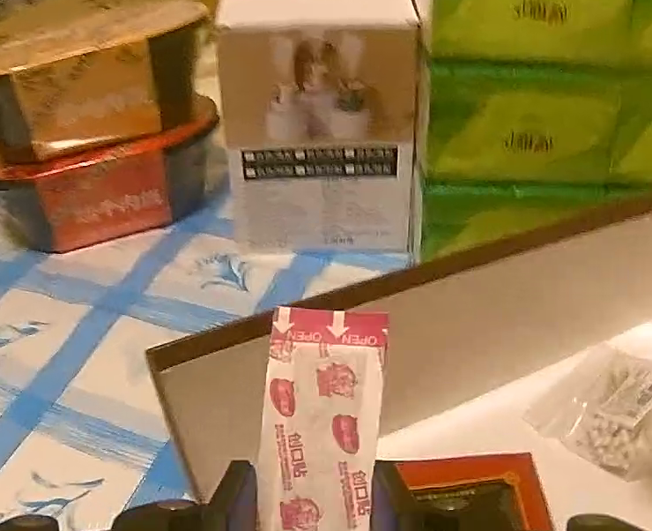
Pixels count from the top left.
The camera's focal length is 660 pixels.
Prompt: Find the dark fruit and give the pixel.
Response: The camera can't see the dark fruit from here.

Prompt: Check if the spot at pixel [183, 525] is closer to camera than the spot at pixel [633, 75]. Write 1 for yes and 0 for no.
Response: 1

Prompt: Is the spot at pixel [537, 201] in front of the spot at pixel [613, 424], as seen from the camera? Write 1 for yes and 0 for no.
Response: 0

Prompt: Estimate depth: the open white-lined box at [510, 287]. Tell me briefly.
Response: About 13 inches.

